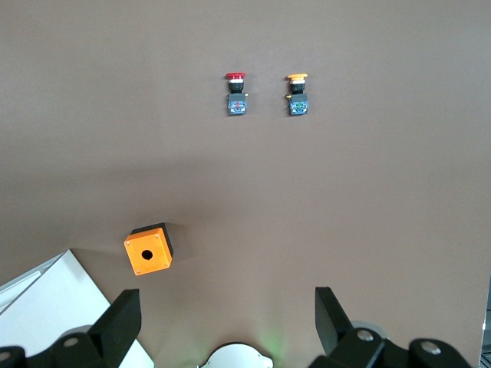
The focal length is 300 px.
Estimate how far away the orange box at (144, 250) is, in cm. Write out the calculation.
Physical size ≈ 8.2 cm
Endpoints: (128, 256), (169, 242)
Size in pixels = √((169 - 128)² + (256 - 242)²) = 43 px
Depth = focal length · physical size / size in pixels = 300 · 8.2 / 43 = 57.2 cm
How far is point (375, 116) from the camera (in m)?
0.627
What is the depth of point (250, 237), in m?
0.669
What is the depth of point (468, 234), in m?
0.716
